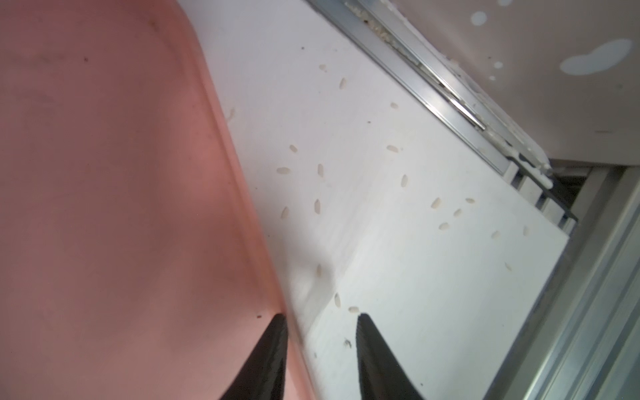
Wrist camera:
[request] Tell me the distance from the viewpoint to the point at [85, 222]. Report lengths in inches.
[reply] approximately 3.3 in
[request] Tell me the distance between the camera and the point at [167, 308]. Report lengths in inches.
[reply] approximately 3.8 in
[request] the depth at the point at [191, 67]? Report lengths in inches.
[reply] approximately 3.5 in
